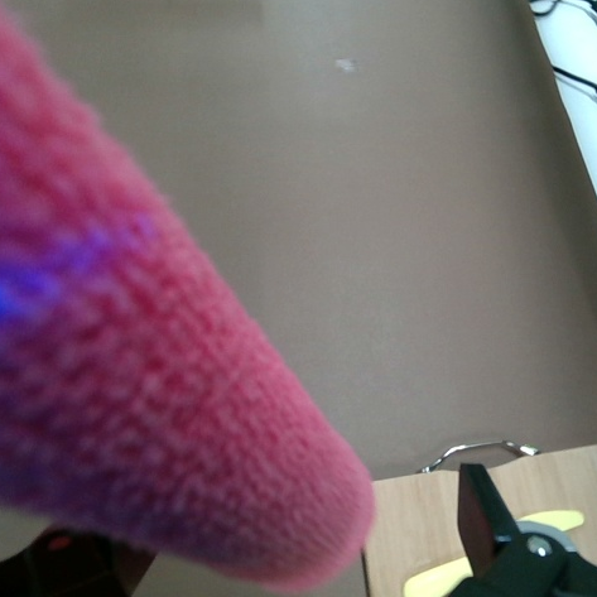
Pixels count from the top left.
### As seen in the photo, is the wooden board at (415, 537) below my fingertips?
Yes

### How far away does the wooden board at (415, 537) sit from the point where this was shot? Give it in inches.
16.3 inches

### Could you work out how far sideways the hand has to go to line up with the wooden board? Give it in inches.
Right 2.6 inches

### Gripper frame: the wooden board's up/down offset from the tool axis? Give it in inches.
Down 6.8 inches

